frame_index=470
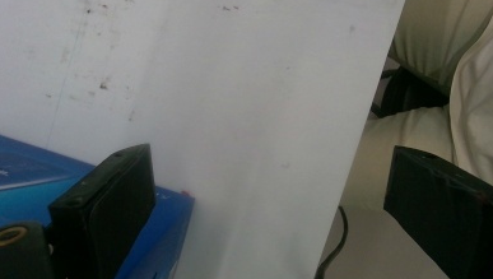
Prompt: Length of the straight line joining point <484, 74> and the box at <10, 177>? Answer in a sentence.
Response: They're about 520 mm apart.

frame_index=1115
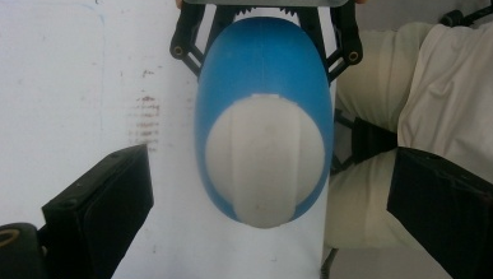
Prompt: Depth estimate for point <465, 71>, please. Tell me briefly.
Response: Estimated at 407 mm.

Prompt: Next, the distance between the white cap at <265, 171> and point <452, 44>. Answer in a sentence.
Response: They're about 504 mm apart.

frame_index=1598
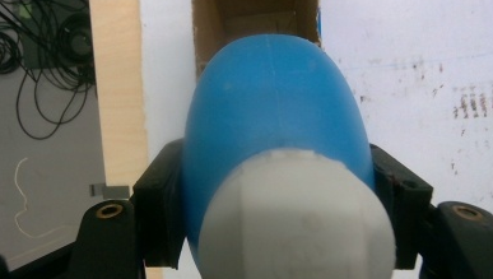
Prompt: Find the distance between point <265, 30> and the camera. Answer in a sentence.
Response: That's 367 mm.

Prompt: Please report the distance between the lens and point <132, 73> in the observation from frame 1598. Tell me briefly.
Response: Estimated at 412 mm.

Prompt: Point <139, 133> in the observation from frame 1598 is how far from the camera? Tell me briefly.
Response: About 418 mm.

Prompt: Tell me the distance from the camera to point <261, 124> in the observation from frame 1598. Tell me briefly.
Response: Somewhere near 71 mm.

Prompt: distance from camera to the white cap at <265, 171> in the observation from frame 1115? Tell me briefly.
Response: Looks like 79 mm.

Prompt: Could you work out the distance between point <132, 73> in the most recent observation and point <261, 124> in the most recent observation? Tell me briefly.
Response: Somewhere around 396 mm.

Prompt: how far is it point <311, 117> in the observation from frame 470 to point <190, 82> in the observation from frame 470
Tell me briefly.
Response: Straight line: 127 mm.

